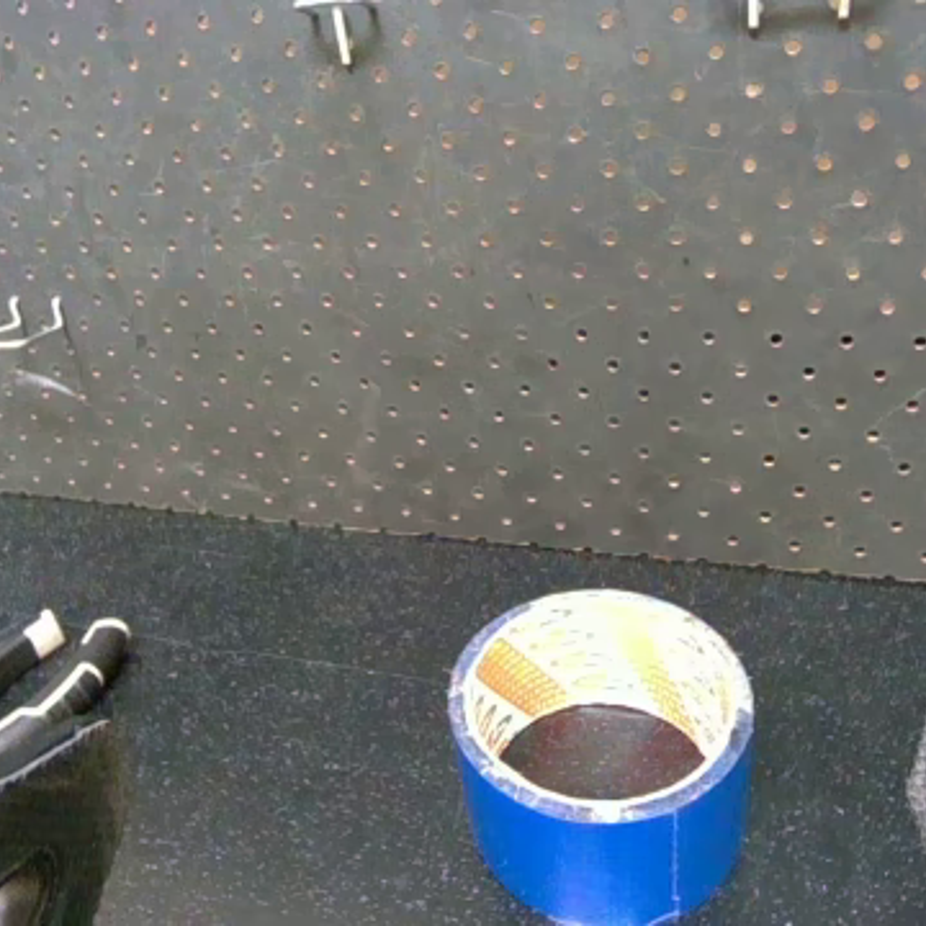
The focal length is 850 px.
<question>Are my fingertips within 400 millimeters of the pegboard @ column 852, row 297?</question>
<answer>yes</answer>
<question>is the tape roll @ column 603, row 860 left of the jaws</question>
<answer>no</answer>
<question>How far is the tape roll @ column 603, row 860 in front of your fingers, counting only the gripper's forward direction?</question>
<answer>75 millimeters</answer>
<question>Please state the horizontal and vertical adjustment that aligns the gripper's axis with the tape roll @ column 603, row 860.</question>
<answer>20 millimeters to the right, 123 millimeters down</answer>
